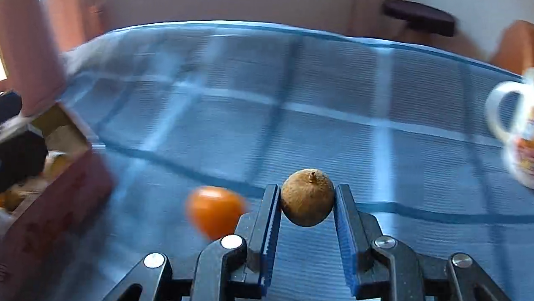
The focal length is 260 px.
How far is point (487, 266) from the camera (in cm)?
13.2
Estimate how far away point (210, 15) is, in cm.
119.9
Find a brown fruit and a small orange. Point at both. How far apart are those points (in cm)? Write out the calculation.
Brown fruit: pixel (307, 193), depth ≈ 10.6 cm
Small orange: pixel (213, 208), depth ≈ 14.2 cm
Gap in the image plane ≈ 5.9 cm
Depth gap = 14.2 − 10.6 = 3.6 cm
Total distance = √(gap in the image plane² + depth gap²) = √(5.9² + 3.6²) = 6.9 cm
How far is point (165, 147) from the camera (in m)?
0.211
